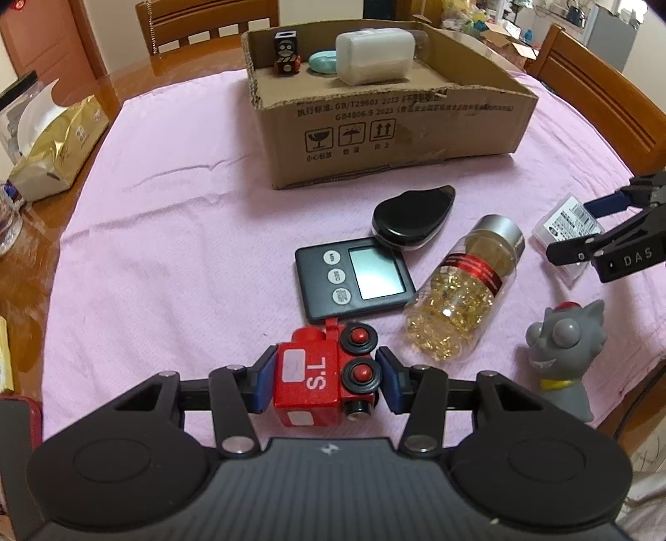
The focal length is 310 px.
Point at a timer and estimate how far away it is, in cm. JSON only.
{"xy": [354, 283], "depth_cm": 18.6}
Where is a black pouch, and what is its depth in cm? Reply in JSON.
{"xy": [412, 217], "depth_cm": 19.7}
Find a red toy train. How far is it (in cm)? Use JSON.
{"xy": [329, 375], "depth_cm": 12.6}
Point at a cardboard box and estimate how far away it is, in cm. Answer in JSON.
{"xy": [391, 125], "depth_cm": 20.3}
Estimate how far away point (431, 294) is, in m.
0.156
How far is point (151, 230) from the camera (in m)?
0.215
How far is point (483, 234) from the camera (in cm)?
16.4
